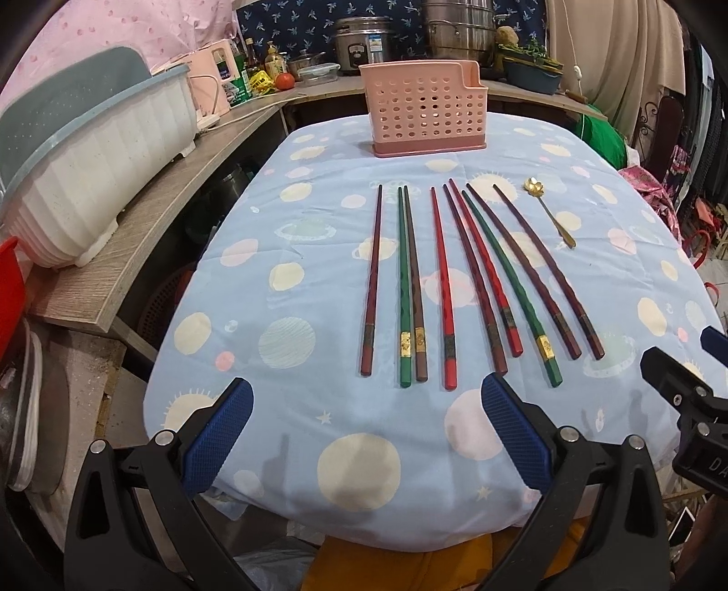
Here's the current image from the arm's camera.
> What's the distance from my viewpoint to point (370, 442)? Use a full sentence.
Seen from the camera, point (370, 442) lies at a depth of 16 cm.
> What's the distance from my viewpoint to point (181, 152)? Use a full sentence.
Seen from the camera, point (181, 152) lies at a depth of 39 cm.
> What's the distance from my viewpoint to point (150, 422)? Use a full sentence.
Seen from the camera, point (150, 422) lies at a depth of 18 cm.
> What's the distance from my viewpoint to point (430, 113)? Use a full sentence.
Seen from the camera, point (430, 113) lies at a depth of 33 cm.
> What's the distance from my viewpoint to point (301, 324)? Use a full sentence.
Seen from the camera, point (301, 324) lies at a depth of 22 cm.
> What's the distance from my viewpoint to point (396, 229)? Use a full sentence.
Seen from the camera, point (396, 229) lies at a depth of 28 cm.
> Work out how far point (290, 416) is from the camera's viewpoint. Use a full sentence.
In camera coordinates, point (290, 416) has a depth of 18 cm.
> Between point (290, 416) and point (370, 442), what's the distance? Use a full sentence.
The distance of point (290, 416) from point (370, 442) is about 6 cm.
